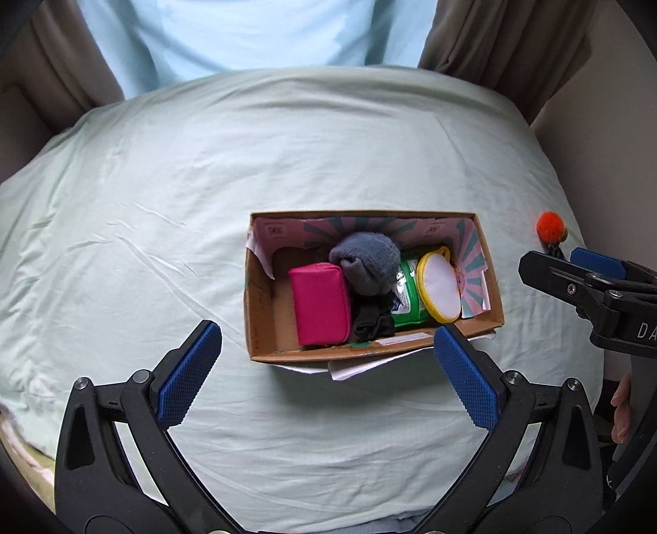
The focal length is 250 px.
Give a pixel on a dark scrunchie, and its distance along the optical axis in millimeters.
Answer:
(373,322), 306 millimeters

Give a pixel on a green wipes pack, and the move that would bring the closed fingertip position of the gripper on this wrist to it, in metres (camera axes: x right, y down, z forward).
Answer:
[406, 302], offset (0.106, 0.024, 0.194)

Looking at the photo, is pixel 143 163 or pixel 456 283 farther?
pixel 143 163

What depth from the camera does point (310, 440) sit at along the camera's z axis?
272 millimetres

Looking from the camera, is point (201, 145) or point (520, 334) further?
point (201, 145)

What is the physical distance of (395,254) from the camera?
12.10 inches

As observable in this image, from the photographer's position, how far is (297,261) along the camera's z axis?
364 millimetres

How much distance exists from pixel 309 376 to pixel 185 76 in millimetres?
988

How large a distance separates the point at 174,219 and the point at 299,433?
39.2 centimetres

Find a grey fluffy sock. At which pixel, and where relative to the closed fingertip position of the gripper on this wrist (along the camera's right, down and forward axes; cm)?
[367, 263], offset (4.7, -2.9, 16.4)

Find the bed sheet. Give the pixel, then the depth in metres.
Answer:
(164, 205), 0.390 metres

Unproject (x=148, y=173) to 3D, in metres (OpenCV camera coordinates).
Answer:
(-0.383, -0.179, 0.418)

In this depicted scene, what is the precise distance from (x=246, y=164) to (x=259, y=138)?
77 mm

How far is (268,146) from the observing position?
1.492 ft

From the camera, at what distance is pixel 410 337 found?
11.50 inches

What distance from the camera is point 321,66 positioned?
51.7 cm

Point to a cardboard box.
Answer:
(263, 324)

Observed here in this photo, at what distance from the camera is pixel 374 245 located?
0.301 metres

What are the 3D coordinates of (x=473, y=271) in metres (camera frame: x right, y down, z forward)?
(0.214, 0.020, 0.325)

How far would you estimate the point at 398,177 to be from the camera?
44.6 centimetres

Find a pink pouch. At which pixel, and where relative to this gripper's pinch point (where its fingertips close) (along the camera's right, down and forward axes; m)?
[320, 304], offset (-0.008, 0.021, 0.171)

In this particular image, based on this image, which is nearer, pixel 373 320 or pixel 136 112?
pixel 373 320

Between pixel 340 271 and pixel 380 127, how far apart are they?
0.370 meters
